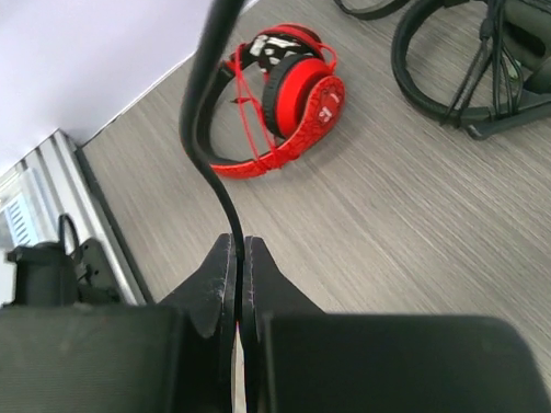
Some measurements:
Input: Could you estimate how far the spot at column 82, row 176 is from the camera?
Output: 590 mm
Input: Are the camera and the spot at column 414, row 183 separated by more than 200 mm?
Output: Yes
Input: Find the depth of the spot at column 240, row 91.
Output: 516 mm
Input: If I'm looking through this camera, how far away is the spot at column 34, row 248?
Output: 368 mm
Input: What is the depth value of the spot at column 300, row 196?
Output: 460 mm
Input: distance from the spot at column 34, row 248 to the spot at column 317, row 50?
Output: 335 mm
